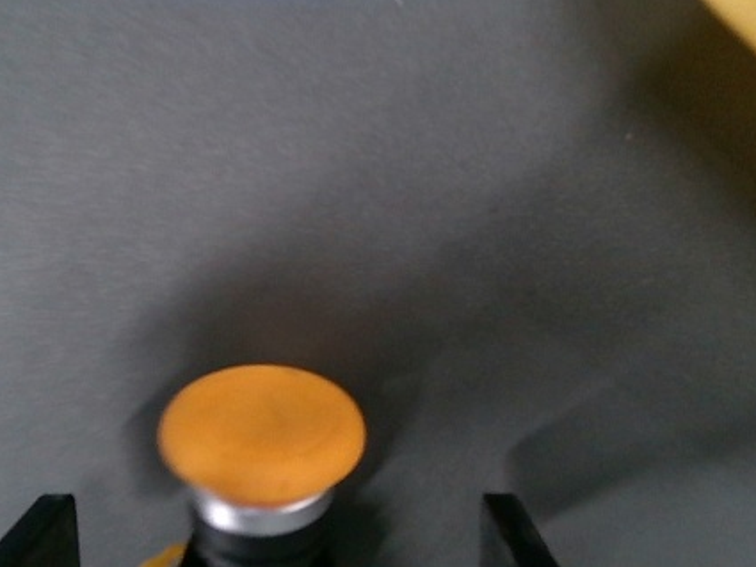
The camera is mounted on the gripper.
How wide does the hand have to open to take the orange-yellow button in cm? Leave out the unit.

3.9

